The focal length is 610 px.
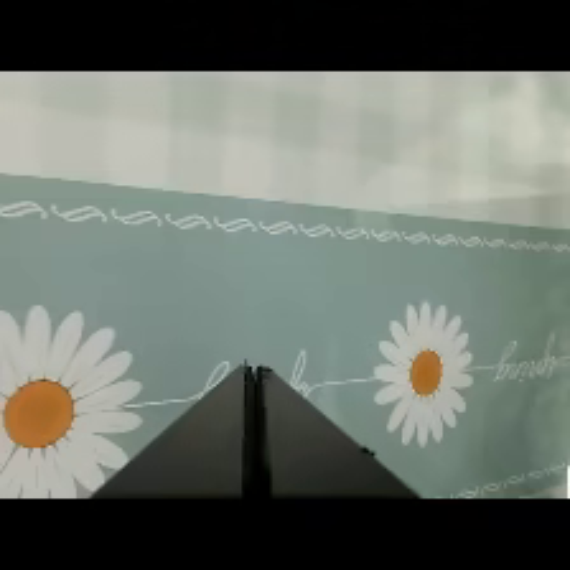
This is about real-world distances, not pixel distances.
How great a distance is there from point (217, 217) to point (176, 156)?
4.6 cm

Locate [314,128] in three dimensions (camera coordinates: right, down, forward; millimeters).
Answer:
(35, -119, 437)

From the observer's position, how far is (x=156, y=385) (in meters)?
0.373

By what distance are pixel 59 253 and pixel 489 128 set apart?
1.311 ft

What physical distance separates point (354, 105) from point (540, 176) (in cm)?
24.6

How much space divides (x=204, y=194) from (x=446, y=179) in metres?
0.234

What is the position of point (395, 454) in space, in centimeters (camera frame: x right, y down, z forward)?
(10.5, 12.8, 49.1)

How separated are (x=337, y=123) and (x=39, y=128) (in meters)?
0.213

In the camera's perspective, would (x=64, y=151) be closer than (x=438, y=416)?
Yes

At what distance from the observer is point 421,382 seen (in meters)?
0.507

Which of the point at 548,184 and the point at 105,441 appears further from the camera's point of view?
the point at 548,184

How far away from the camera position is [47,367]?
0.337 m

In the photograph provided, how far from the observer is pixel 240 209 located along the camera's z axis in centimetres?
40.6

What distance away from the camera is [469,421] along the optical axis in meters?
0.543

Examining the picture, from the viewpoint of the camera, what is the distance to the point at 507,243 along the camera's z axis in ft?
1.869

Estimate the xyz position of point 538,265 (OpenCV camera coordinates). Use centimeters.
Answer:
(26.8, -2.8, 59.9)

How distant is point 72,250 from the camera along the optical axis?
34.4cm

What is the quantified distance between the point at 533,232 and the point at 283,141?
0.996 feet

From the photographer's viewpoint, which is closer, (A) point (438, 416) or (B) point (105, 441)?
(B) point (105, 441)

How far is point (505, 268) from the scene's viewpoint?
569mm

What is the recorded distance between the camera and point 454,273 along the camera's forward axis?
0.528m
